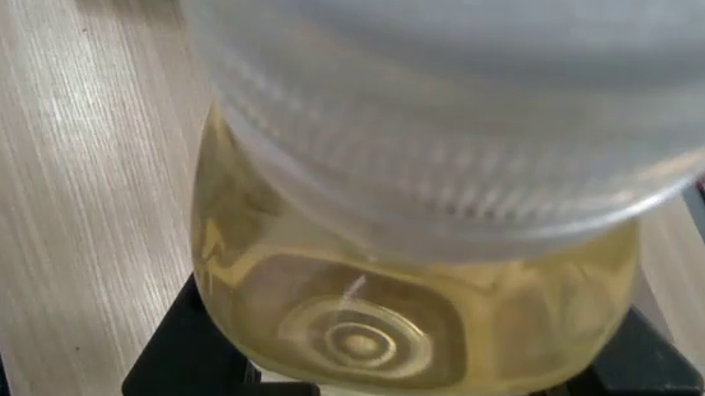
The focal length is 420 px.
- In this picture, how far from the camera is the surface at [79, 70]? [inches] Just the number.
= 14.1
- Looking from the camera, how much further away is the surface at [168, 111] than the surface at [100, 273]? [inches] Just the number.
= 3.2
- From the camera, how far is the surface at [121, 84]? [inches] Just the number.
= 15.0
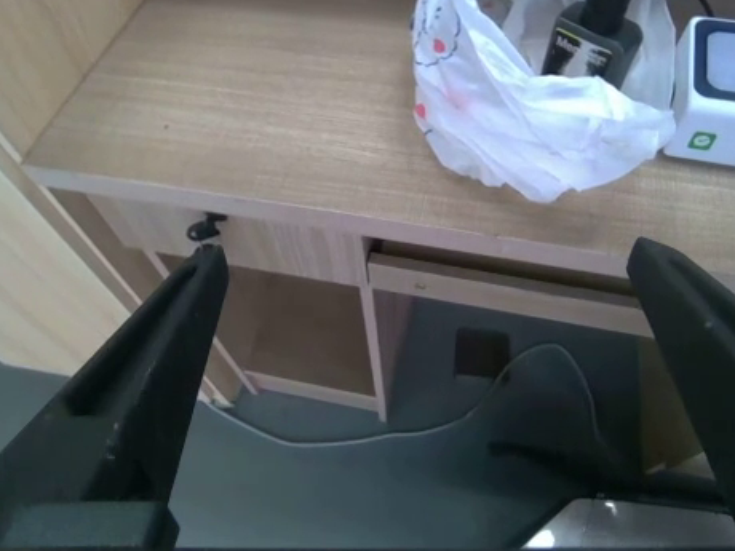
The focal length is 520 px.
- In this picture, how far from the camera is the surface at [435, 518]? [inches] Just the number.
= 37.9
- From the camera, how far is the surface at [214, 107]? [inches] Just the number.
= 20.3
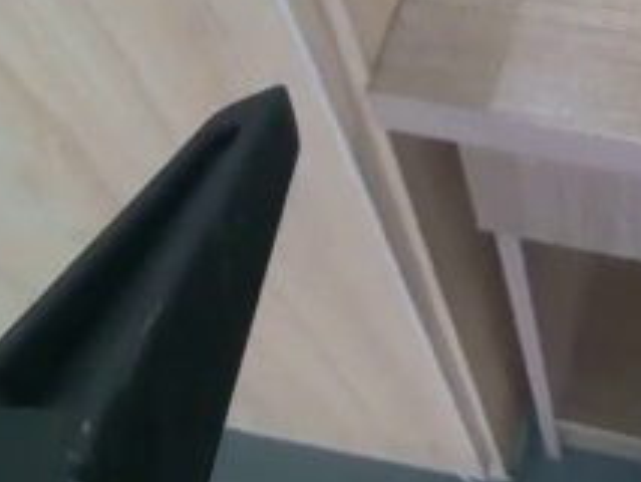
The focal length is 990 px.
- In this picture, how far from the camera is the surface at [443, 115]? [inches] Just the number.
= 16.4
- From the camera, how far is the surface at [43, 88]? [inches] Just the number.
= 19.1
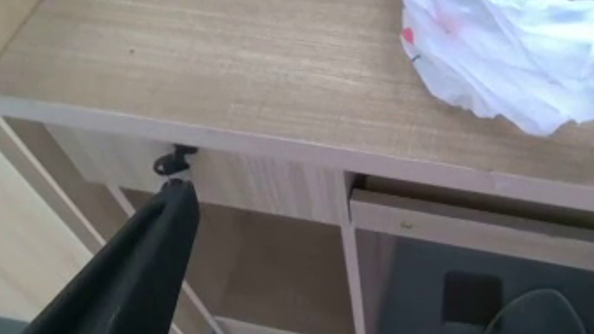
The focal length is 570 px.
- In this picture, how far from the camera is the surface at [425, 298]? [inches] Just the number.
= 43.2
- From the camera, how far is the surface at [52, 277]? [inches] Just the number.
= 33.3
